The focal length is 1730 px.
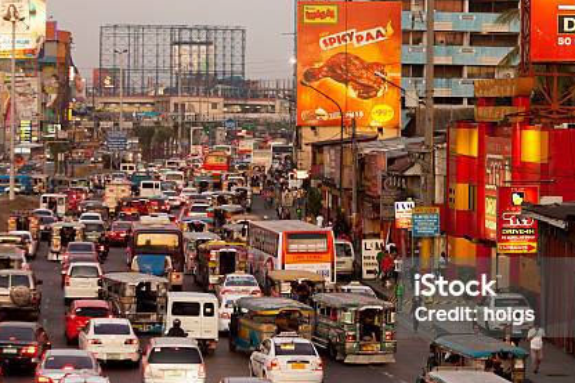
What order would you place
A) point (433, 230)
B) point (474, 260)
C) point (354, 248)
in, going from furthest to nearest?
point (354, 248), point (474, 260), point (433, 230)

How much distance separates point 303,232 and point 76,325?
1576 centimetres

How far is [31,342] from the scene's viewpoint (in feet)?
139

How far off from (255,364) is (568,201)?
18298 millimetres

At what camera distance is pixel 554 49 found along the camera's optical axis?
6242 cm

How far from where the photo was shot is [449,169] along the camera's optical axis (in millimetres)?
70826

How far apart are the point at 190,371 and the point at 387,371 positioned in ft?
30.6

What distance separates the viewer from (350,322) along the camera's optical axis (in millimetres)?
46265

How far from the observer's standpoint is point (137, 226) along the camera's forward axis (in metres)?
70.4

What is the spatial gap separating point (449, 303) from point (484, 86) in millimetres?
11196

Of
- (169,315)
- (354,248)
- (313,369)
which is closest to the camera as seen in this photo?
(313,369)

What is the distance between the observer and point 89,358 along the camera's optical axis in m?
37.0

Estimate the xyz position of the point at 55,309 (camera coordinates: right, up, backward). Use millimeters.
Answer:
(-7925, -4023, -59238)

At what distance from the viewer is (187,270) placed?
7420cm

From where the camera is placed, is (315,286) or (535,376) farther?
(315,286)

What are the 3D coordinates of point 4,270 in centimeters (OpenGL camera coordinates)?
(-932, -260, -5712)

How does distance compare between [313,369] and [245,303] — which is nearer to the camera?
[313,369]

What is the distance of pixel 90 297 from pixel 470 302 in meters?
12.9

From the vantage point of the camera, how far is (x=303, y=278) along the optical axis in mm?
56577

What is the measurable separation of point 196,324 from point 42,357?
8.15 meters

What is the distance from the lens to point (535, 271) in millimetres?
57641

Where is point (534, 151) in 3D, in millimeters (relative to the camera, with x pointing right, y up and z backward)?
(8481, 1378, -59197)
